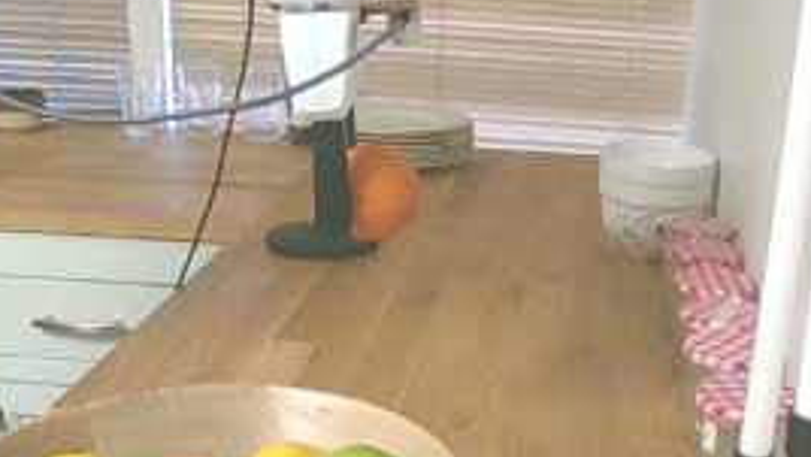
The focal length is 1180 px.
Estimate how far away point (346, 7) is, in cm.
81.1
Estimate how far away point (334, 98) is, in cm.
81.3
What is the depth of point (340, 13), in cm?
80.8
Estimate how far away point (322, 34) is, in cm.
80.5
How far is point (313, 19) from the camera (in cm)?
80.5
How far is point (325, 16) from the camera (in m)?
0.81
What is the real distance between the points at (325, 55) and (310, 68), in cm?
1.3
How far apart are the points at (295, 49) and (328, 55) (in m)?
0.02
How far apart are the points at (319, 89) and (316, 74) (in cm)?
1.0
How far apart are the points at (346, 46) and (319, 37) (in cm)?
1.9
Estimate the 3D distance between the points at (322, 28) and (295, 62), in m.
0.03
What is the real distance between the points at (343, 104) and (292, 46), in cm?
5.2
